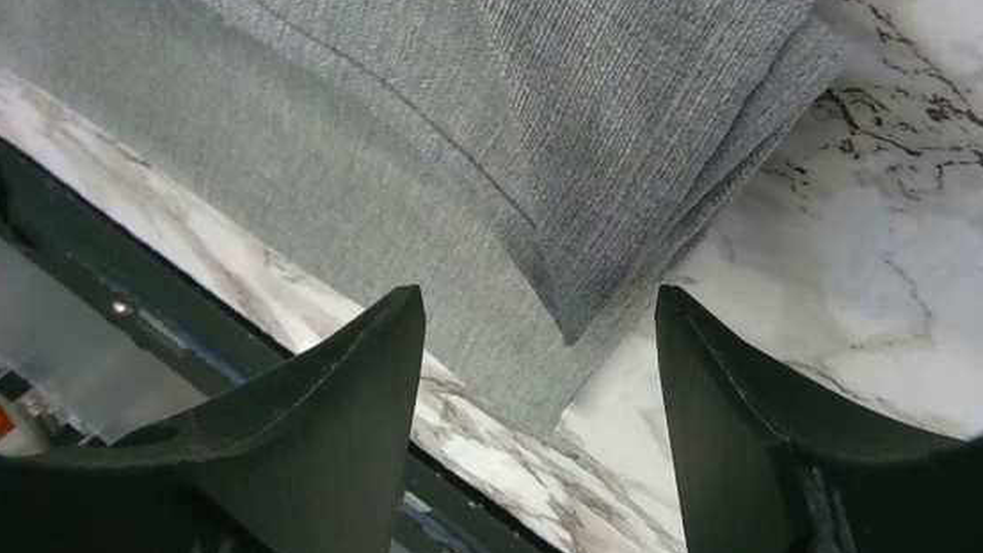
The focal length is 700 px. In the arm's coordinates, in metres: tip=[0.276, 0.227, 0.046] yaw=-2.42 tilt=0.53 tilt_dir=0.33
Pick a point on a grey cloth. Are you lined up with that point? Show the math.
Grey cloth: pixel (351, 0)
Where the gripper would land: (603, 216)
Offset right in the image ≈ -0.060 m
Offset up in the image ≈ 0.047 m
Image right, in the arm's axes = (cos(yaw), sin(yaw)) = (cos(-2.42), sin(-2.42)) = (-0.751, -0.661)
Image up, in the arm's axes = (-sin(yaw), cos(yaw)) = (0.661, -0.751)
Move = offset right × image right + offset up × image up = -0.060 × (-0.751, -0.661) + 0.047 × (0.661, -0.751) = (0.076, 0.004) m
New position = tip + move = (0.276, 0.227) + (0.076, 0.004) = (0.352, 0.231) m
Distance to move = √(0.076² + 0.004²) = 0.076 m
Lined up (within 0.02 m)? 0.076 ≥ 0.02, so no
